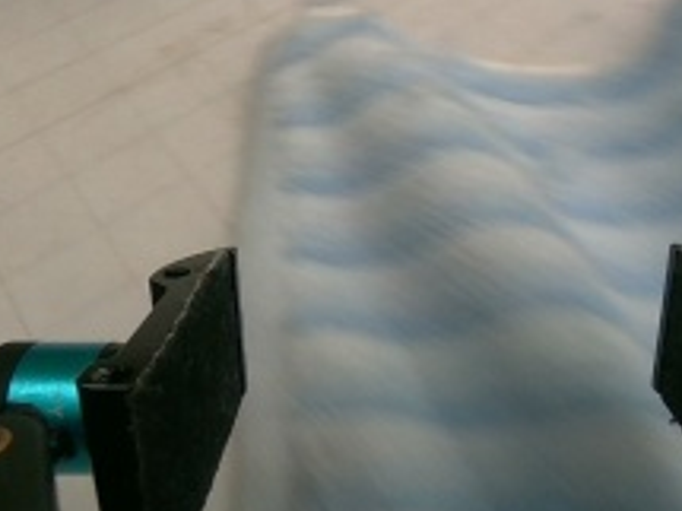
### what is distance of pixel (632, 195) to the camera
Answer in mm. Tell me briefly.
The z-distance from the camera to pixel (632, 195) is 154 millimetres.

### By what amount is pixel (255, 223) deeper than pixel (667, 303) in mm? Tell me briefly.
Depth-wise, pixel (255, 223) exceeds pixel (667, 303) by 63 millimetres.

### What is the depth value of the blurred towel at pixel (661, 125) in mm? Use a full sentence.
By my estimate, the blurred towel at pixel (661, 125) is 166 millimetres from the camera.

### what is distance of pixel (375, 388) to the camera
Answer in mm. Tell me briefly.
The depth at pixel (375, 388) is 134 millimetres.

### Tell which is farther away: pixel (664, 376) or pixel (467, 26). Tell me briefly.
For pixel (664, 376) versus pixel (467, 26), the deeper object is pixel (467, 26).

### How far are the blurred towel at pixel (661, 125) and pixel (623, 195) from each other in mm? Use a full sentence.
A string stretched from the blurred towel at pixel (661, 125) to pixel (623, 195) would measure 26 millimetres.

